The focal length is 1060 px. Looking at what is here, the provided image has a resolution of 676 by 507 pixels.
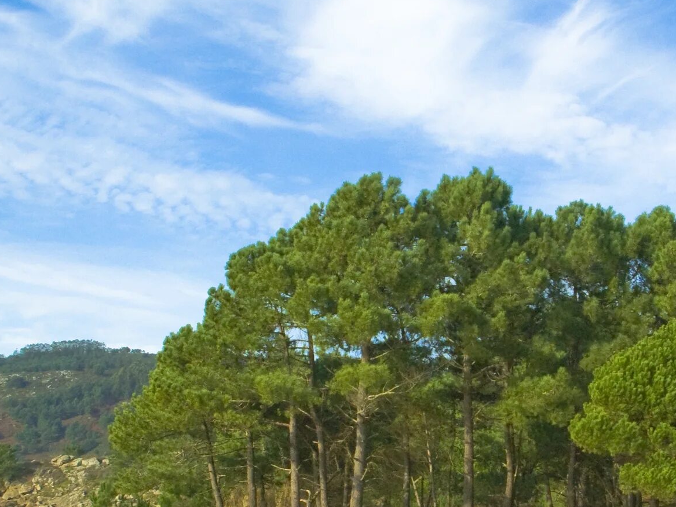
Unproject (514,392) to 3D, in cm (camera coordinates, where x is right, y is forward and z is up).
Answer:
(524, 3103, -413)

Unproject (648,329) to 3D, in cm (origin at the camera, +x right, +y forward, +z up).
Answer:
(1082, 3609, -266)

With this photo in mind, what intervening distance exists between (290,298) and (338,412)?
18.1 feet

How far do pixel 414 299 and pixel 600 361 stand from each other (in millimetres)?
6914

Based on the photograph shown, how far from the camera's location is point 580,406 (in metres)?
33.8

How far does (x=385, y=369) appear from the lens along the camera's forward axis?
2870 cm

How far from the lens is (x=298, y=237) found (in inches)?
1404

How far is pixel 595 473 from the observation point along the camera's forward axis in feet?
129

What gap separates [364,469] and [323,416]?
271cm

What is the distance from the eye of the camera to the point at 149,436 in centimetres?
3633

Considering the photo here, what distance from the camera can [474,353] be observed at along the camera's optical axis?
3183 centimetres

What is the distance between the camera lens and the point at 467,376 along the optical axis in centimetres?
3240

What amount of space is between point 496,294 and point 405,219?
13.2 ft

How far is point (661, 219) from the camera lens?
1554 inches

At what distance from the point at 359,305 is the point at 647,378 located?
832cm

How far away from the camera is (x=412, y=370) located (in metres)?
33.0

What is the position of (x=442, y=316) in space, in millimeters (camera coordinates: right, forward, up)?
(3012, 30032, -1807)

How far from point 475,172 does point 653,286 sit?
824 centimetres
